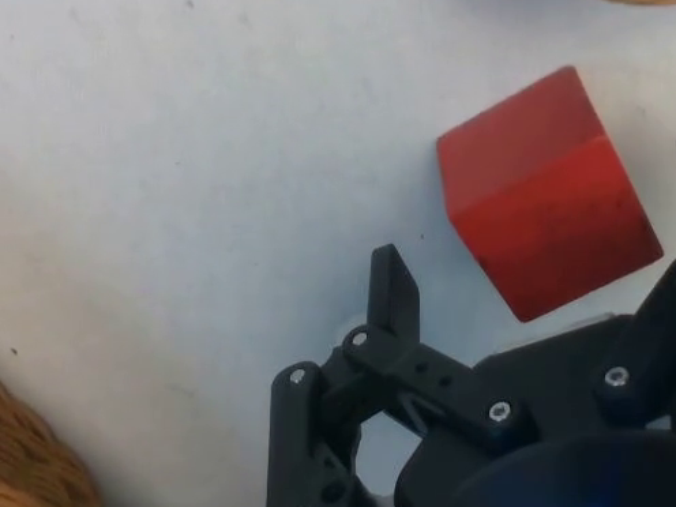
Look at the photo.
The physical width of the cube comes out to 48 mm.
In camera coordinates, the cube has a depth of 232 mm.
